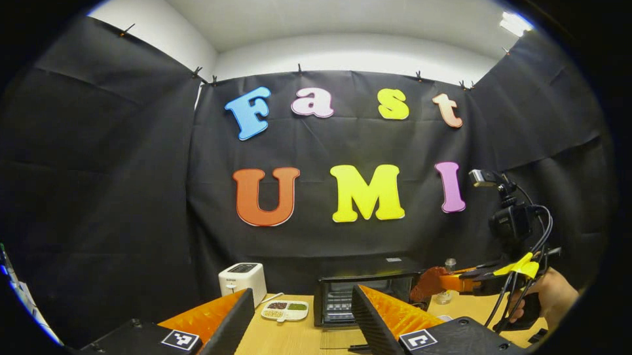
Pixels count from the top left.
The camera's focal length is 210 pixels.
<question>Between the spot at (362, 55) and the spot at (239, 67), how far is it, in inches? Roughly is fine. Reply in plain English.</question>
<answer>Measured point to point, the spot at (239, 67) and the spot at (362, 55) are 43 inches apart.</answer>
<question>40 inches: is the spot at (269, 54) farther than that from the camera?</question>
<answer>yes</answer>
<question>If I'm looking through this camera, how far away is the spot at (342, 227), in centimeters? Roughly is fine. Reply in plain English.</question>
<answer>The spot at (342, 227) appears at a camera distance of 84 centimeters.</answer>
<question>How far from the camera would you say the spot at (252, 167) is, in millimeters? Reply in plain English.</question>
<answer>Relative to the camera, the spot at (252, 167) sits at a depth of 941 millimeters.</answer>
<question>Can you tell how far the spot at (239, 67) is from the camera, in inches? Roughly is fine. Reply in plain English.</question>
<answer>In camera coordinates, the spot at (239, 67) has a depth of 62 inches.</answer>
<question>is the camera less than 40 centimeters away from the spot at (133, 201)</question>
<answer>no</answer>
